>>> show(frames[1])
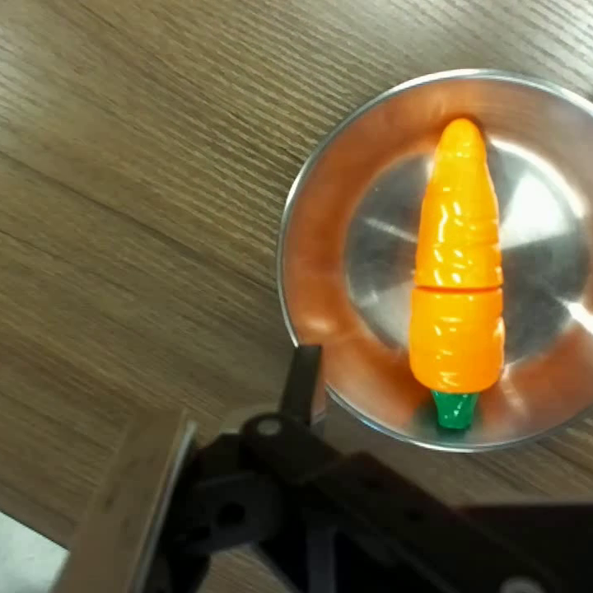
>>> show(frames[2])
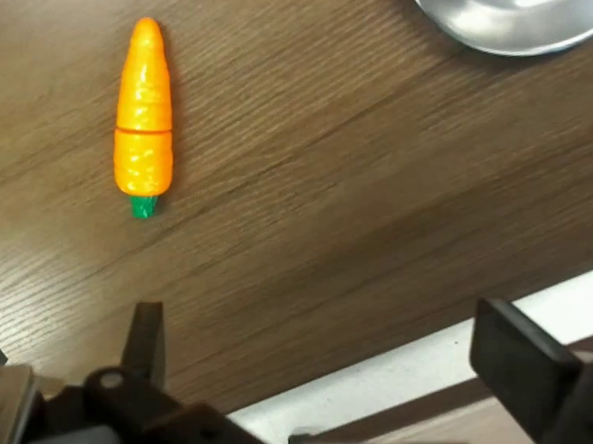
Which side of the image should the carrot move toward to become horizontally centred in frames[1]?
left

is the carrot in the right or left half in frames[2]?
left

